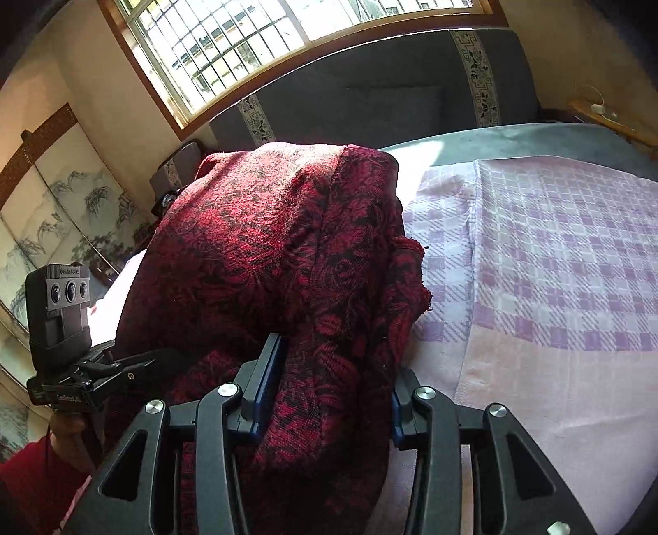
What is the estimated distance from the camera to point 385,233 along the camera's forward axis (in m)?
0.113

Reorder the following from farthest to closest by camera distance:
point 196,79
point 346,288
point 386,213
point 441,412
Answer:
point 196,79
point 386,213
point 346,288
point 441,412

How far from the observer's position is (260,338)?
0.131 meters

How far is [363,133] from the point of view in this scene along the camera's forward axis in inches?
35.92

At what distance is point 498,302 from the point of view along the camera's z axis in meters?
0.122

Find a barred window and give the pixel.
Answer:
(230, 45)

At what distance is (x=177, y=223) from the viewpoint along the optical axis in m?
0.147

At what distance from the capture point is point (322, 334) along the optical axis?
0.093 m

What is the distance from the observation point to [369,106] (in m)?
0.827

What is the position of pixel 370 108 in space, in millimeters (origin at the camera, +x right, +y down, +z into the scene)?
(167, -679, 829)

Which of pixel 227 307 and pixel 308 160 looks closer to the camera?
pixel 227 307

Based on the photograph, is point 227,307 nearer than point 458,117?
Yes

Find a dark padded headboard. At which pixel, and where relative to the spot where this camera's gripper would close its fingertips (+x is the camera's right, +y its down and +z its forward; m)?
(370, 103), offset (0.166, -0.730, 0.686)

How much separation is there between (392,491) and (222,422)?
84mm

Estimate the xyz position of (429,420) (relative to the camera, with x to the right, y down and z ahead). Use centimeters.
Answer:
(3.1, 4.3, 6.5)

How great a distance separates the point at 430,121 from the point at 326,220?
0.967m

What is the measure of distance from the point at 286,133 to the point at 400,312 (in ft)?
3.845

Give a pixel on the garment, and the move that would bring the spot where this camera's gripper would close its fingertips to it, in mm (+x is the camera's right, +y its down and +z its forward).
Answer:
(288, 247), offset (-19, -52, -13)

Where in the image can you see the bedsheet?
[555,255]

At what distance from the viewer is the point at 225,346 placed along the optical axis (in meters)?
0.136

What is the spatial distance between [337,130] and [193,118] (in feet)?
3.341
